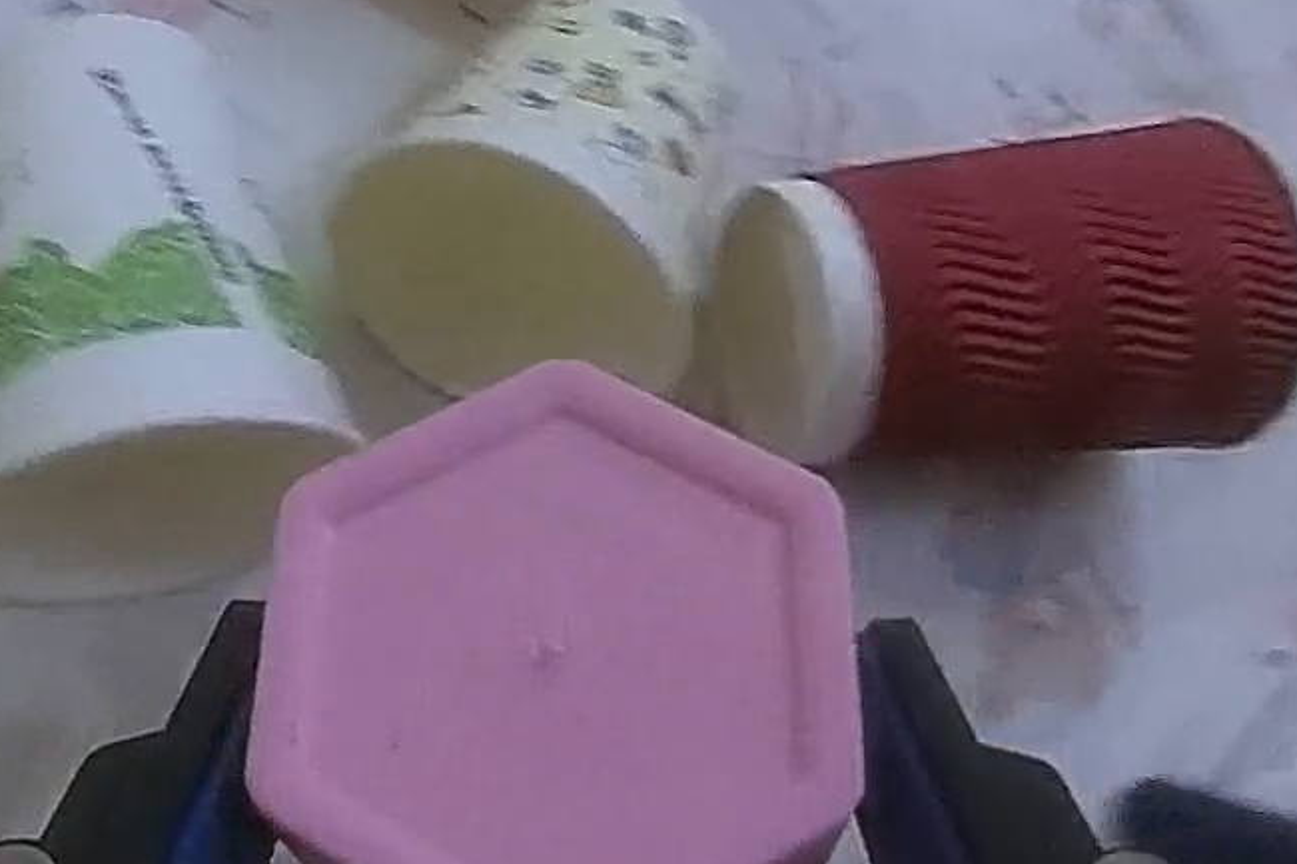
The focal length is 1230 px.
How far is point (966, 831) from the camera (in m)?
0.083
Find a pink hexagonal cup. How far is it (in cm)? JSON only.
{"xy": [555, 711], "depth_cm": 9.0}
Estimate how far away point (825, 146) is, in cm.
31.3
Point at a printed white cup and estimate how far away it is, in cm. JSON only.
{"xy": [134, 388], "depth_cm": 15.4}
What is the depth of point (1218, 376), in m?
0.251
